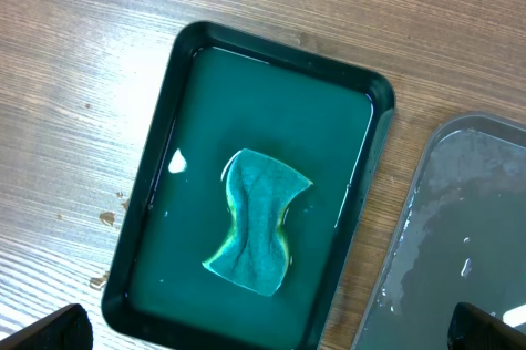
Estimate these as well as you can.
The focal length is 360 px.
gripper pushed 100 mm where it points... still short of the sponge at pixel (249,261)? Yes.
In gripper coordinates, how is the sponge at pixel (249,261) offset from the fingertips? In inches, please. Go 0.7 in left, 4.5 in down and 7.2 in forward.
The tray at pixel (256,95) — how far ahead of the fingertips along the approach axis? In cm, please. Approximately 26.5 cm.
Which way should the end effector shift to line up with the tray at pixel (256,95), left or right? I'd say left.
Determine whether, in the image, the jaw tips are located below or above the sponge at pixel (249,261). The jaw tips appear below the sponge at pixel (249,261) in the image.
